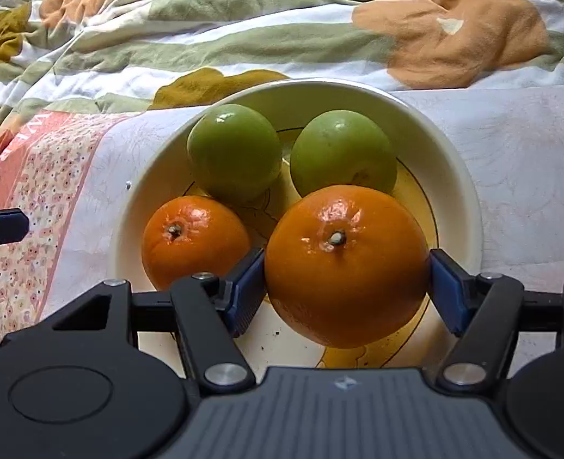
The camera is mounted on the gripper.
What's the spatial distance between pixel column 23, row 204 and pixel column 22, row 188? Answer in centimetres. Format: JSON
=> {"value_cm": 2.2}
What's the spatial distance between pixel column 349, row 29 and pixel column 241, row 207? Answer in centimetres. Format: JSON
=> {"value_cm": 39.7}
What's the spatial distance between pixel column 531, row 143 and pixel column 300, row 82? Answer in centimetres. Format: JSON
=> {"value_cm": 14.8}
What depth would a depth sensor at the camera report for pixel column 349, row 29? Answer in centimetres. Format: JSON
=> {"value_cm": 51.6}
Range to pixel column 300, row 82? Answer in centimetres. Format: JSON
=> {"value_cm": 23.3}
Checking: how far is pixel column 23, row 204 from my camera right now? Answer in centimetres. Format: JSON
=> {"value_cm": 33.3}
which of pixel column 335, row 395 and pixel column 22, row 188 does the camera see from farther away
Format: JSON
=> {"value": "pixel column 22, row 188"}
